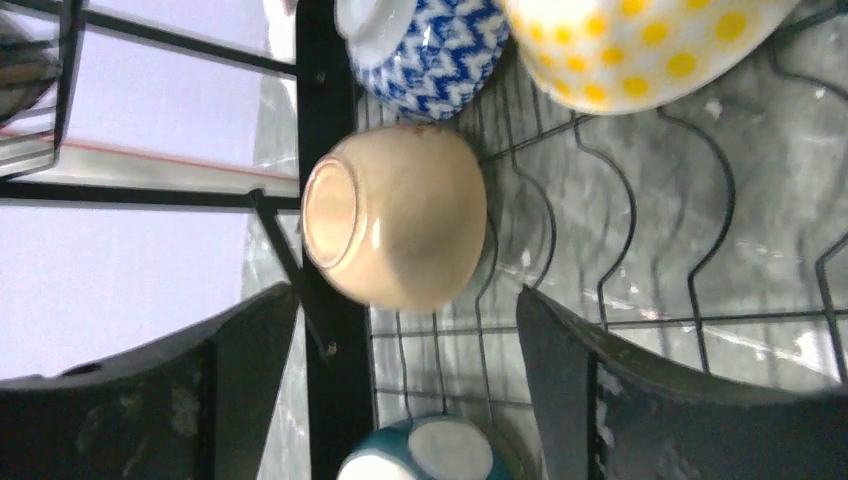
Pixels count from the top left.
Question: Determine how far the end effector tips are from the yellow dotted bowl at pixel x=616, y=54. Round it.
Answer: 0.11 m.

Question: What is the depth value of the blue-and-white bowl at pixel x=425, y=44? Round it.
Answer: 0.21 m.

